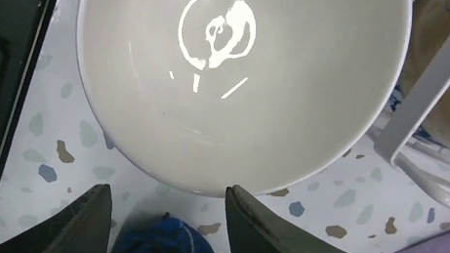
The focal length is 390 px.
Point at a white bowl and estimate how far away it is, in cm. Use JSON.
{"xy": [243, 31], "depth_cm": 19.8}
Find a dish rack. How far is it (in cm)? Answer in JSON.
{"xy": [392, 131], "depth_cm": 16.4}
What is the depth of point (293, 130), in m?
0.166
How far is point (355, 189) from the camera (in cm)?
30.4
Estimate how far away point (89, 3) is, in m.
0.123
